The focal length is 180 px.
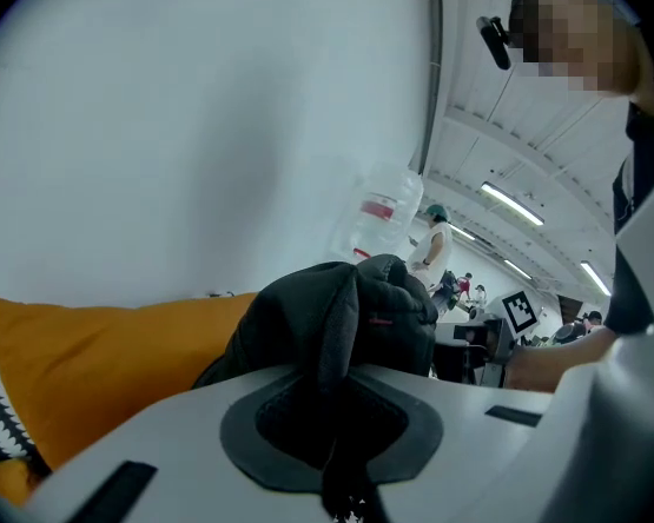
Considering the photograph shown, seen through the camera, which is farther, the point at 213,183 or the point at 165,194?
the point at 213,183

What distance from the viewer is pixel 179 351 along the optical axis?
0.206 metres

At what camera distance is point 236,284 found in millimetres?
529

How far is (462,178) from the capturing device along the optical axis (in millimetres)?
2782

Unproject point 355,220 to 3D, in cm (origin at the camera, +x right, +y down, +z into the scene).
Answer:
(13.6, -19.7, 84.8)

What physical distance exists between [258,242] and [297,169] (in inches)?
10.20

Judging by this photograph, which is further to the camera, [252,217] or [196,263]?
[252,217]

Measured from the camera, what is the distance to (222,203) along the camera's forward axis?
14.41 inches

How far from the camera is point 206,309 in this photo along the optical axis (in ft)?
0.967

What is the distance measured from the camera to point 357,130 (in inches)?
27.15

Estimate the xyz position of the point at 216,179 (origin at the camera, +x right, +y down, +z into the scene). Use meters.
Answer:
(-0.232, -0.177, 0.326)

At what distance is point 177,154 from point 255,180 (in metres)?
0.201

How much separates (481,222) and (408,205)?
15.390 ft

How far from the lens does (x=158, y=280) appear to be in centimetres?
29.5

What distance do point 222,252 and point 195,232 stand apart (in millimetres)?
101

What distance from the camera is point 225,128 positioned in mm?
284
